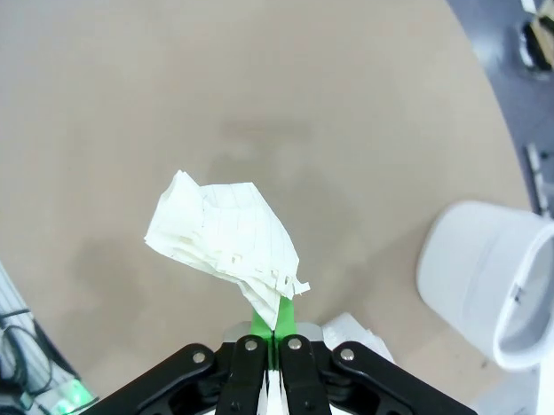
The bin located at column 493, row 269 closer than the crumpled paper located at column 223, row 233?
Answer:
No
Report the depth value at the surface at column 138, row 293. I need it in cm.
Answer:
Somewhere near 29.5 centimetres.
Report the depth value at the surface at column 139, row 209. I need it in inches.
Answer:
It's roughly 11.2 inches from the lens.
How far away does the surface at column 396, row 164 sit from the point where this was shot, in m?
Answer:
Its depth is about 0.301 metres.
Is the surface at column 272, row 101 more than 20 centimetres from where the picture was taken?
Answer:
Yes
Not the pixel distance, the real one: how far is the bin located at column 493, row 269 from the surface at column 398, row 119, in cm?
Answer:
Close to 16.7 centimetres.
